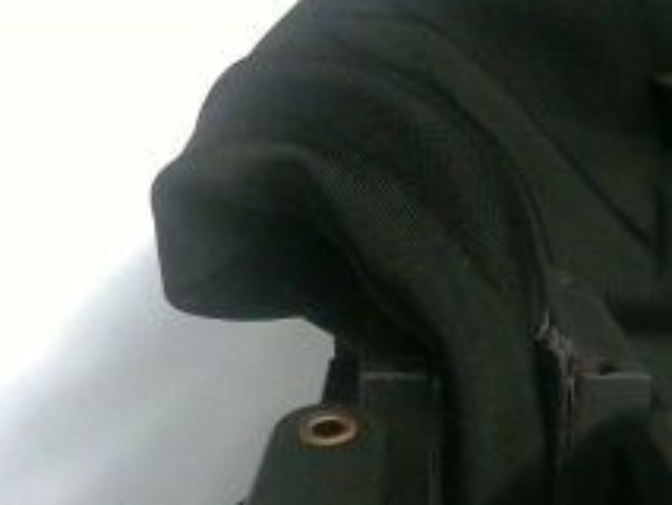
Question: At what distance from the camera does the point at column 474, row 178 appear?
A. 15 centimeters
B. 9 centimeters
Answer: B

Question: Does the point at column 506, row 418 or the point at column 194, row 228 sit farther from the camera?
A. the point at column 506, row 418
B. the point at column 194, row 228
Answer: B

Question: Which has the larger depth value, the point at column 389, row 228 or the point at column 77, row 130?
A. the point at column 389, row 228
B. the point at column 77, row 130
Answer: B

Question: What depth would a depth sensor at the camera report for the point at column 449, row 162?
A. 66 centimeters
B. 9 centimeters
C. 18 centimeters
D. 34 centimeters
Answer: B

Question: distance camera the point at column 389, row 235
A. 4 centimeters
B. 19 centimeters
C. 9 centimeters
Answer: C

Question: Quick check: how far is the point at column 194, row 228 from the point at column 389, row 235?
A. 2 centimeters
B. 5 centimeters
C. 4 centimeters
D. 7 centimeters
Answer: C

